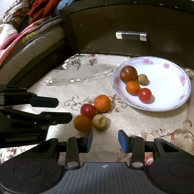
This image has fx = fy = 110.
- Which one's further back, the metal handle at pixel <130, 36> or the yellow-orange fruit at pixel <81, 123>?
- the metal handle
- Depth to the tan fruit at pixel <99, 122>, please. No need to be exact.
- 0.19 m
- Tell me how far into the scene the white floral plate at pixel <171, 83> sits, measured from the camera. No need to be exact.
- 0.22 m
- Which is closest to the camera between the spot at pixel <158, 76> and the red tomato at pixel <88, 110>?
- the red tomato at pixel <88, 110>
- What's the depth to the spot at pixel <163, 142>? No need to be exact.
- 0.07 m
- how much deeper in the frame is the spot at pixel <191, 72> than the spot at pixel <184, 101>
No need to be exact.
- 0.07 m
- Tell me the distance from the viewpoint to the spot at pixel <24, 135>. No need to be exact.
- 0.09 m
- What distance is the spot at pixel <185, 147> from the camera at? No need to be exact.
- 0.13 m
